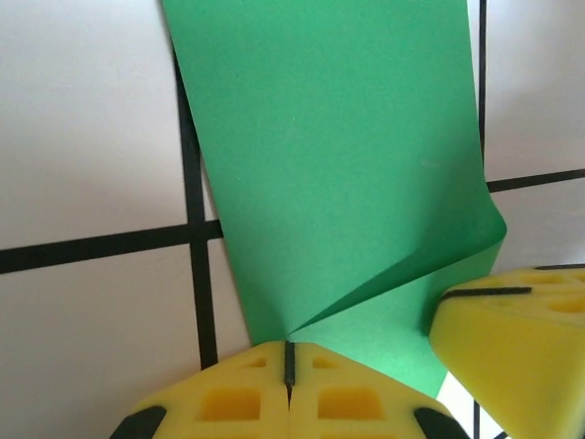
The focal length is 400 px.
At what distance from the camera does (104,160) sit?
70mm

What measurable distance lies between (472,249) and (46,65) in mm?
126

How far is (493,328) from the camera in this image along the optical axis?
0.095 meters

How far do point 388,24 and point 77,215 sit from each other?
0.087 meters

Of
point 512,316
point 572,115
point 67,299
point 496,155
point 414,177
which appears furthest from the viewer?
point 572,115

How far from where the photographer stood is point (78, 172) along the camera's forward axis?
67 mm

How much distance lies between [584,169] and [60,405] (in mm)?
211

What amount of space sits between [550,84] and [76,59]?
16.5cm

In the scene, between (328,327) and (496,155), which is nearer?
(328,327)

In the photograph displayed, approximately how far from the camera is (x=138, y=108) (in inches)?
2.83

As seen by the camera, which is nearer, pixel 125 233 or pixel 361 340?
pixel 125 233

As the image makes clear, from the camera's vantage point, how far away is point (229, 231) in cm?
8.4

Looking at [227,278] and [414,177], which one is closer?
[227,278]

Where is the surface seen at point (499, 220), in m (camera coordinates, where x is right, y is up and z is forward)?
(0.073, 0.000, 0.142)

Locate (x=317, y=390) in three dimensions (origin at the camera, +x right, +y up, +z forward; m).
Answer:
(0.004, -0.030, 0.070)

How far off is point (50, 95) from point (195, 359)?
0.057 m

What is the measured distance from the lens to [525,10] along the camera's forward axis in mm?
140

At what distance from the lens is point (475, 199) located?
13.2 cm

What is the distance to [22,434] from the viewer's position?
0.218ft

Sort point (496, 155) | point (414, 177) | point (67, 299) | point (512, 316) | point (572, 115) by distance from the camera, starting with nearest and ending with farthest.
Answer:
point (67, 299) → point (512, 316) → point (414, 177) → point (496, 155) → point (572, 115)

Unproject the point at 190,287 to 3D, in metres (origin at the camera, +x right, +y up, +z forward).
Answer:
(-0.021, -0.014, 0.081)

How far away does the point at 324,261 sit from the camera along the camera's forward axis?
0.098m

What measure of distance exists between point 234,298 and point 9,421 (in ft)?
0.145
